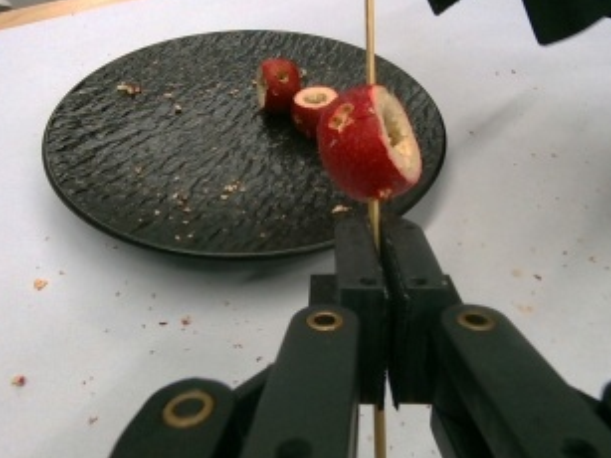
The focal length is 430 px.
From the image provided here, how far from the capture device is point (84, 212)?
0.599ft

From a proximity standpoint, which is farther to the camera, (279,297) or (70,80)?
(70,80)

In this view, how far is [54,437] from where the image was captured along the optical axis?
0.145 metres

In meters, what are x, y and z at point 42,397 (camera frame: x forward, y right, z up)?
(0.153, -0.090, -0.058)

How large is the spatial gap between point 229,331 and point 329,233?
56mm

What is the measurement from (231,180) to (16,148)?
0.128 m

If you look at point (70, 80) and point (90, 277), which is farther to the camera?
point (70, 80)

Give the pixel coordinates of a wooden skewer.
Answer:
[369,38]

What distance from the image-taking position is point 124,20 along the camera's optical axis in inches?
14.31

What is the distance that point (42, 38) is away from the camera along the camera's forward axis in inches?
13.24

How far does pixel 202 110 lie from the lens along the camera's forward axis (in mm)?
261

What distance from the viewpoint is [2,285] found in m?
0.185

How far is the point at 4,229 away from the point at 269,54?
0.190 metres

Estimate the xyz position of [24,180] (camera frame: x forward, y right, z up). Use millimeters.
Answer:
(230, -144, 25)

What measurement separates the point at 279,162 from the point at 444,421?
6.94 inches

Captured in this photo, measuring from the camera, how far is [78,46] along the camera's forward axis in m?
0.331

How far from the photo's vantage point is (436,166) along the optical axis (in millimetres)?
210

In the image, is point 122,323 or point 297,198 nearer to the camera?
point 122,323
